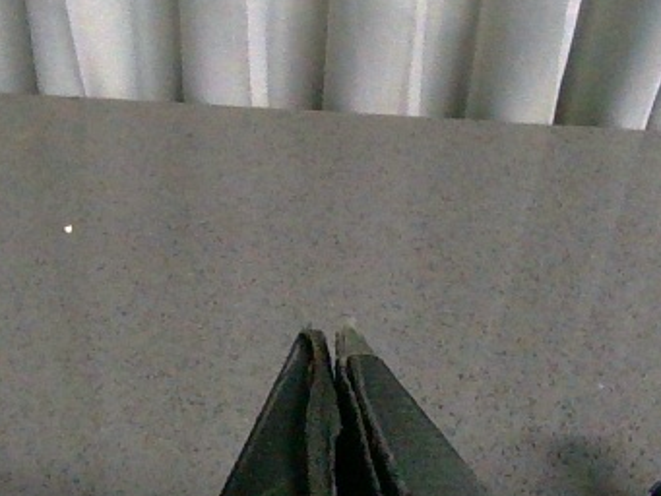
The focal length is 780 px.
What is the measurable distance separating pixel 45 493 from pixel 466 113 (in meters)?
0.53

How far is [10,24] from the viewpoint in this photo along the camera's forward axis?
0.67 m

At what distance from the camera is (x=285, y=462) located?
0.245ft

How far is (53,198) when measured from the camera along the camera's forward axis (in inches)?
22.12

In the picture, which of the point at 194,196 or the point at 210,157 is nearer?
the point at 194,196

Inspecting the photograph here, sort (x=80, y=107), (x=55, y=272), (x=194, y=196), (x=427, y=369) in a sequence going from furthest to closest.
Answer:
(x=80, y=107) > (x=194, y=196) > (x=55, y=272) > (x=427, y=369)

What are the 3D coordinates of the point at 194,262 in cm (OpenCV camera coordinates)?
(-9.0, 0.9, 51.0)

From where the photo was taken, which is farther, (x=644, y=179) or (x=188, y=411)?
(x=644, y=179)

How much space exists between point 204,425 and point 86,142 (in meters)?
0.34

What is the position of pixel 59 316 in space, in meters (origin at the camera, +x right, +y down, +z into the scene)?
(-0.164, 0.041, 0.457)

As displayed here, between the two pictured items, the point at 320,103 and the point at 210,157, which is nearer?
the point at 210,157

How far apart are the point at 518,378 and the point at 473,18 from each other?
373mm

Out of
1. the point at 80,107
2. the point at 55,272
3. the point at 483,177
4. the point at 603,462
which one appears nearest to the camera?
the point at 603,462

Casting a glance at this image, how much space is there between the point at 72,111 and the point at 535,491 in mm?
508

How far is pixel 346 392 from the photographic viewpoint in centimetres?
8.7

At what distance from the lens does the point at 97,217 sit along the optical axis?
546mm

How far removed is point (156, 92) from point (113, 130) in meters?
0.09

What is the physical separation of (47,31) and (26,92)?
0.318 feet

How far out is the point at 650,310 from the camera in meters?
0.50

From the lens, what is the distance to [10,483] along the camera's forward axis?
35.7cm

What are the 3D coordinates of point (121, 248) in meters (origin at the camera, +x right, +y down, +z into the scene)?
(-0.142, 0.001, 0.517)

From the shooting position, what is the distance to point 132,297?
47.5 centimetres

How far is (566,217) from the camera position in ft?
1.93
